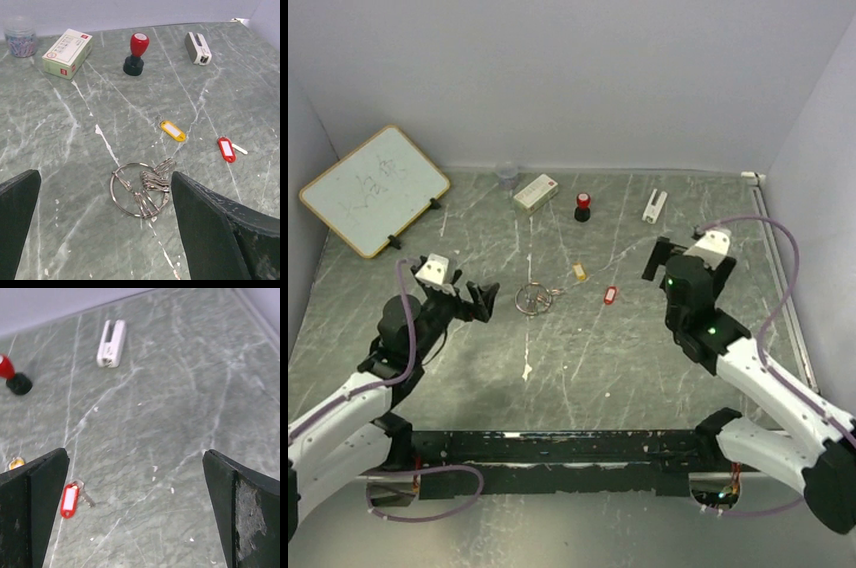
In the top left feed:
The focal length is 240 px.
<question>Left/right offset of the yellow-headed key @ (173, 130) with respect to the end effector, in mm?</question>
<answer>Right: 96mm</answer>
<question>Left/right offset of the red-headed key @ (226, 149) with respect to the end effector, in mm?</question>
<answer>Right: 186mm</answer>
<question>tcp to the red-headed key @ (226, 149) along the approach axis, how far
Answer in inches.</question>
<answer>7.0in</answer>
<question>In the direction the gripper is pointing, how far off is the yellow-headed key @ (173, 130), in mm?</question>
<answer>205mm</answer>
